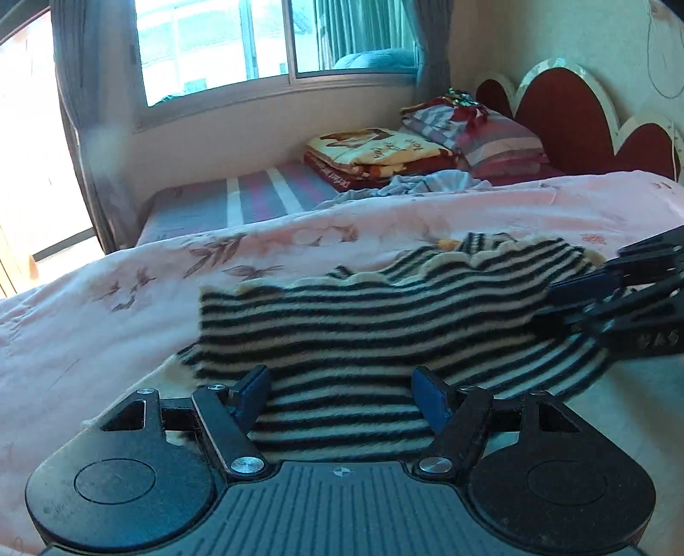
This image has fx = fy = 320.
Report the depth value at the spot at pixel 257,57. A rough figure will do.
1.4 m

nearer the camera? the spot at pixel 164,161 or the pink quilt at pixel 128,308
the pink quilt at pixel 128,308

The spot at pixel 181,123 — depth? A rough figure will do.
1.3 m

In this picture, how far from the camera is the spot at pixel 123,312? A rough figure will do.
0.2 m

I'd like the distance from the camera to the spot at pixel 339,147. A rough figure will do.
1.3 m

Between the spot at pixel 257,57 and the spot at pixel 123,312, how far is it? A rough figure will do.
1.7 m

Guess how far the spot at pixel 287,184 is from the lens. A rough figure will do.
1.3 m

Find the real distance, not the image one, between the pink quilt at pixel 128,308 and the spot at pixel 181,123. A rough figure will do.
1.5 m

